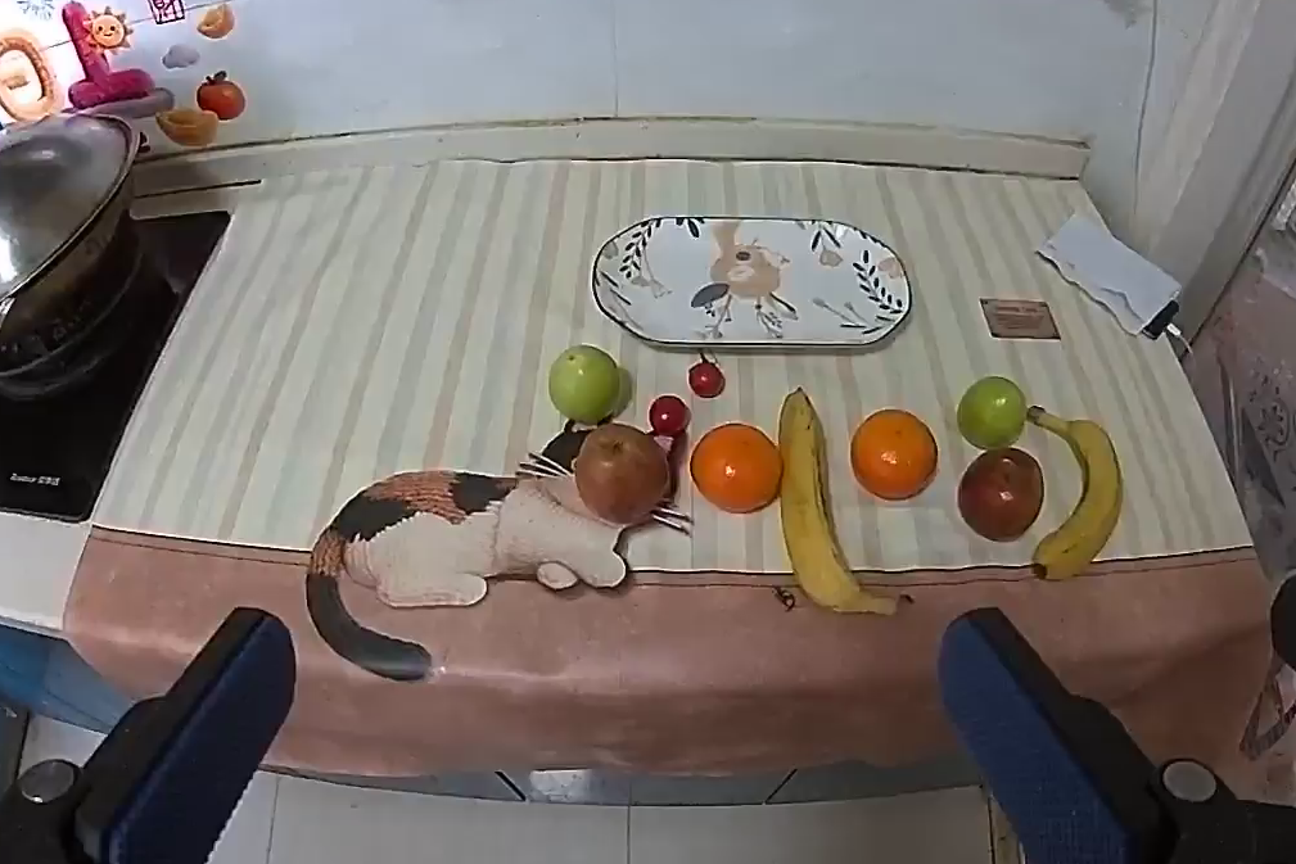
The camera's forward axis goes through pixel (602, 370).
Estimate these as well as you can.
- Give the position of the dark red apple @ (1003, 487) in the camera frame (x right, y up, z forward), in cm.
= [27.5, -7.4, 50.4]
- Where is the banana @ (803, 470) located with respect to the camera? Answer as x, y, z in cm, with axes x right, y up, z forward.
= [13.4, -6.2, 54.4]
